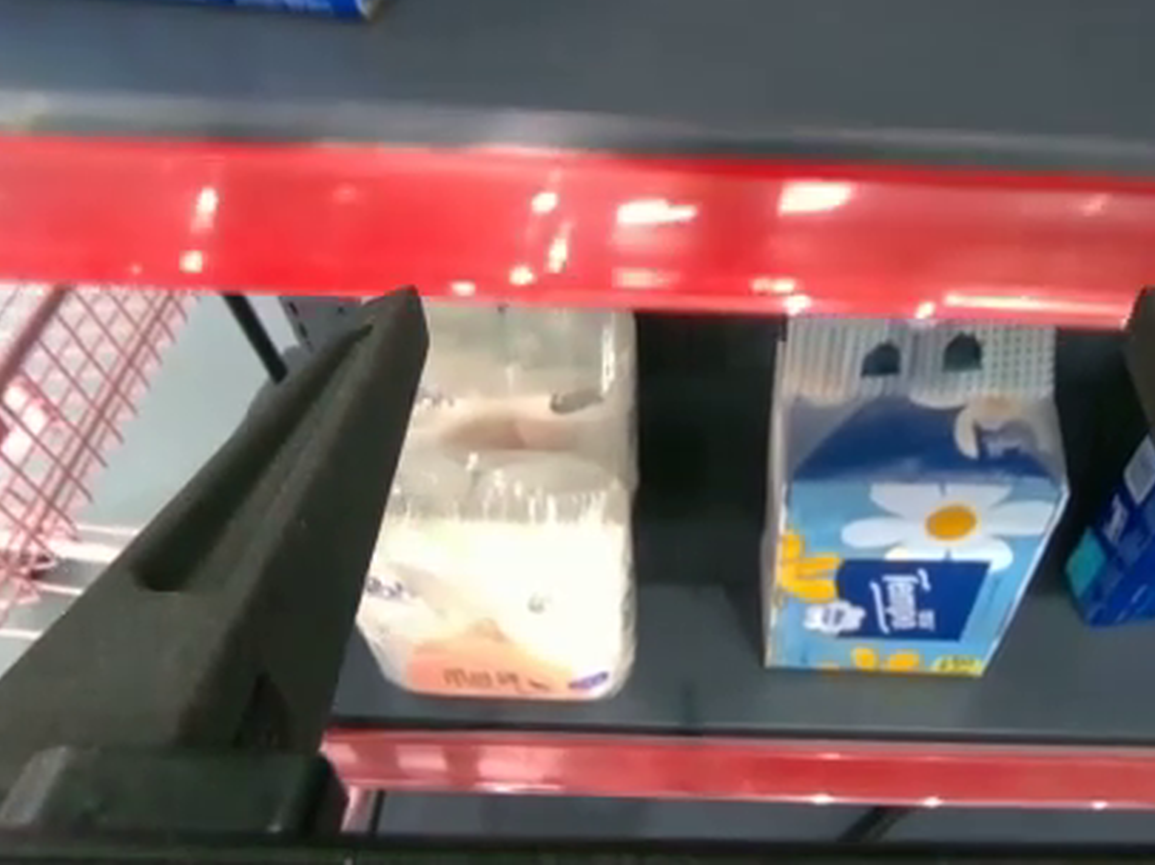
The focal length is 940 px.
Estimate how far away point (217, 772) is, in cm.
6.2
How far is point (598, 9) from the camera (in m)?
0.29
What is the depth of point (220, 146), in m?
0.24
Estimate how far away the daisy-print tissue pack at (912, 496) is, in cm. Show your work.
True size ≈ 13.9 cm
Edge pixels: (771, 490), (1061, 504)
Apparent size = sqrt((1061 - 771)^2 + (504 - 490)^2) = 290 px
Depth = focal length * true size / apparent size = 940 * 13.9 / 290 = 45.1 cm
